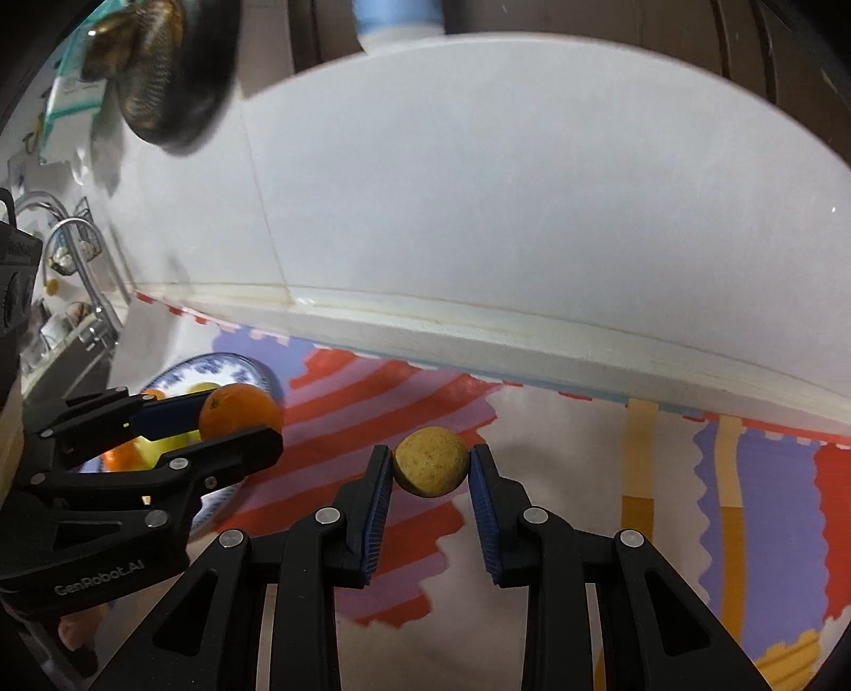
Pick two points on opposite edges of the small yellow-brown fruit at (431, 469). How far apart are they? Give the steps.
True size ≈ 2.6 cm
Edge pixels: (431, 426), (431, 498)
Size in the image = 498 - 426 = 72 px
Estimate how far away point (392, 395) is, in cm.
25.7
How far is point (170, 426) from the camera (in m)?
0.12
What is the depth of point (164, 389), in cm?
27.4
